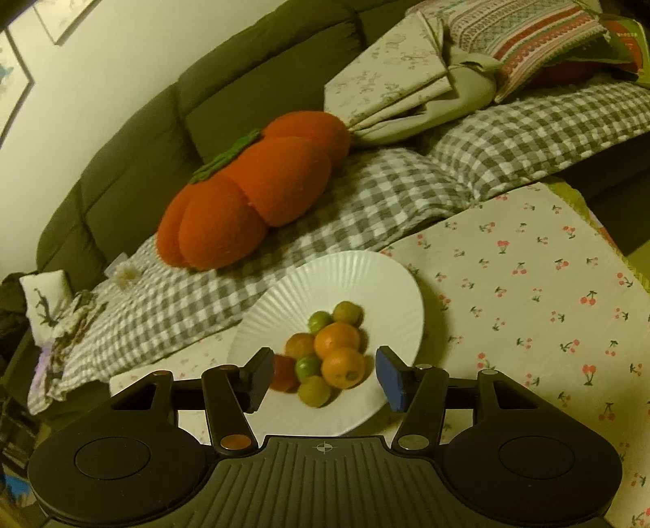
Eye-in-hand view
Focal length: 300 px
* **point 252,40 z distance from camera (millimeters):** 636
* **line length point 254,149 to point 252,40 (millimeters):** 565
* **camera proximity point 494,334 vs point 183,107:** point 494,334
